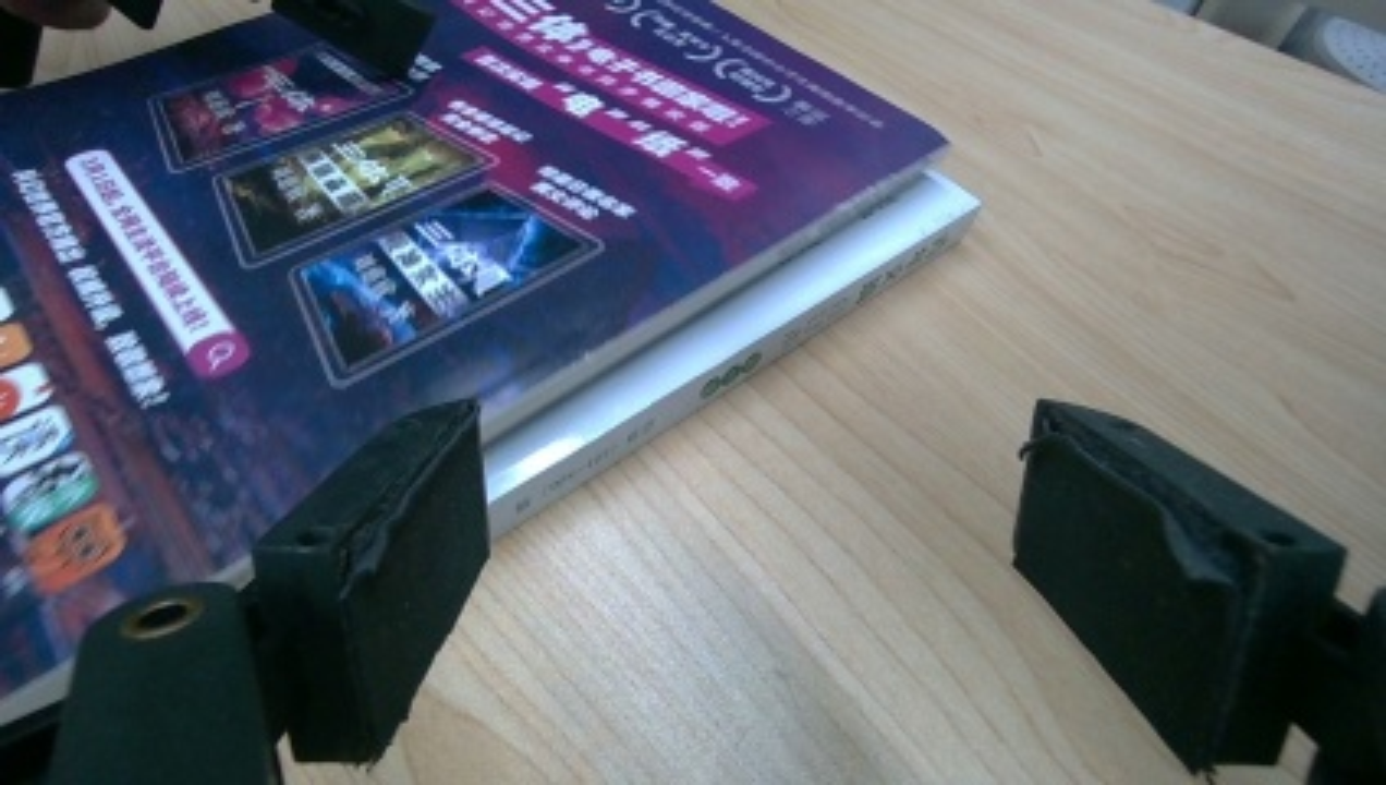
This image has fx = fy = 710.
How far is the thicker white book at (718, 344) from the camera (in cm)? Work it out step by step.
True span ≈ 2.1 cm
Endpoints: (702, 319), (743, 382)
Span in pixels = √((743 − 702)² + (382 − 319)²) = 75 px
Distance from the camera = focal length × true span ÷ span in pixels = 710 × 2.1 ÷ 75 = 19.9 cm
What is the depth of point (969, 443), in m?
0.189
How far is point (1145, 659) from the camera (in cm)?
7.3
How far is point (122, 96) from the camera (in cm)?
21.4
